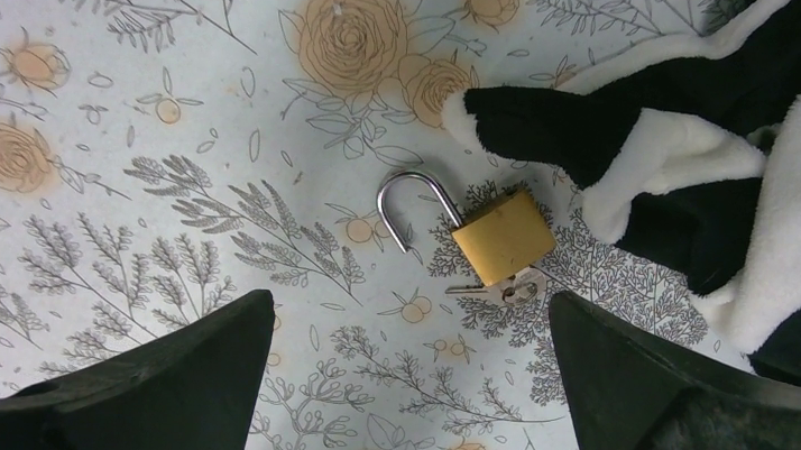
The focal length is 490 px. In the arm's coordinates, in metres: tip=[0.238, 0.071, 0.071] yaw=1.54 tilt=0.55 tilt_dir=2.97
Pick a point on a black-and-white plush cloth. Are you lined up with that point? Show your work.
Black-and-white plush cloth: pixel (747, 209)
Spot straight below the gripper: (399, 232)
Offset right in the picture ≈ 0.134 m
Offset up in the picture ≈ 0.016 m
Picture right, in the arm's axes = (cos(yaw), sin(yaw)) = (cos(1.54), sin(1.54)) = (0.031, 1.000)
Picture up, in the arm's axes = (-sin(yaw), cos(yaw)) = (-1.000, 0.031)
Move = offset right × picture right + offset up × picture up = 0.134 × (0.031, 1.000) + 0.016 × (-1.000, 0.031) = (-0.012, 0.134) m
Goal = tip + move = (0.238, 0.071) + (-0.012, 0.134) = (0.226, 0.205) m
Length of the move = √((-0.012)² + 0.134²) = 0.135 m
Lined up (within 0.02 m)? 0.135 ≥ 0.02, so no
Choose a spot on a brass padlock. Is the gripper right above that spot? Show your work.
Brass padlock: pixel (503, 237)
Spot straight below the gripper: (399, 232)
Offset right in the picture ≈ 0.044 m
Offset up in the picture ≈ 0.000 m
Picture right, in the arm's axes = (cos(yaw), sin(yaw)) = (cos(1.54), sin(1.54)) = (0.031, 1.000)
Picture up, in the arm's axes = (-sin(yaw), cos(yaw)) = (-1.000, 0.031)
Move = offset right × picture right + offset up × picture up = 0.044 × (0.031, 1.000) + 0.000 × (-1.000, 0.031) = (0.001, 0.044) m
Goal = tip + move = (0.238, 0.071) + (0.001, 0.044) = (0.239, 0.115) m
Length of the move = √(0.001² + 0.044²) = 0.044 m
Lined up (within 0.02 m)? 0.044 ≥ 0.02, so no
